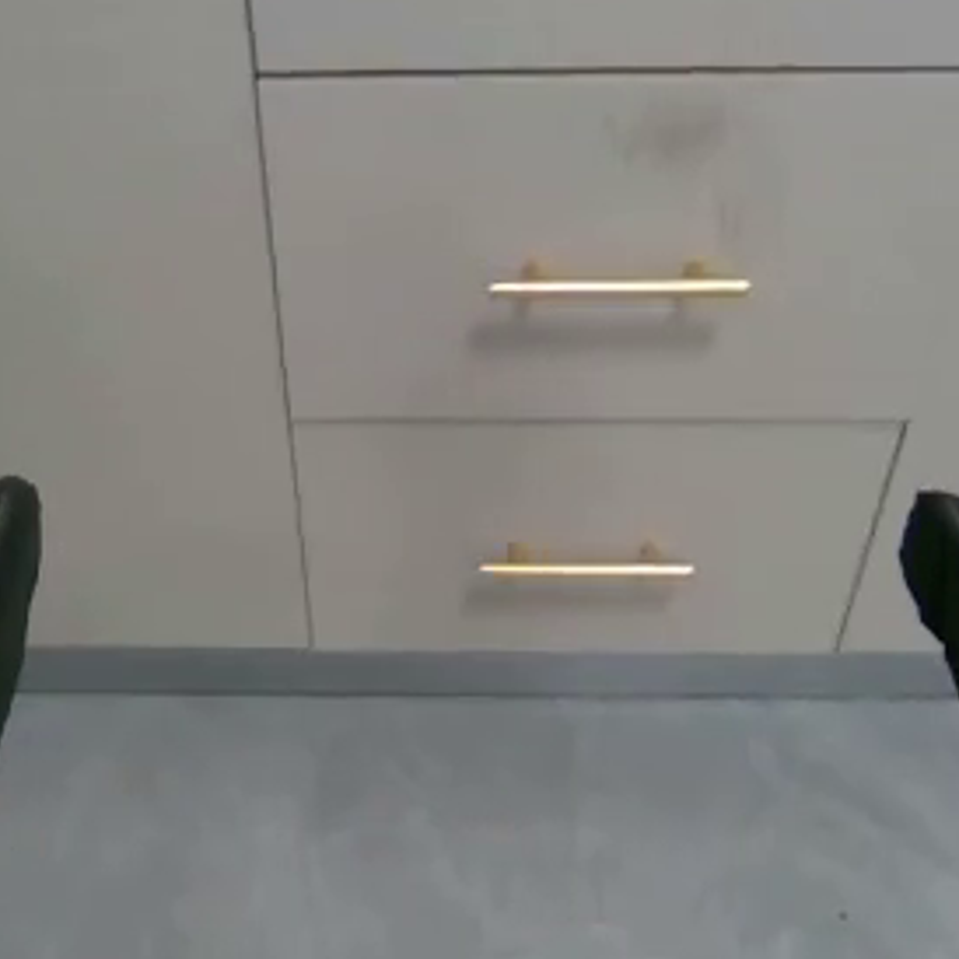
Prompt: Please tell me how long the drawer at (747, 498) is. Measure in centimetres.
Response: Around 38.6 cm.

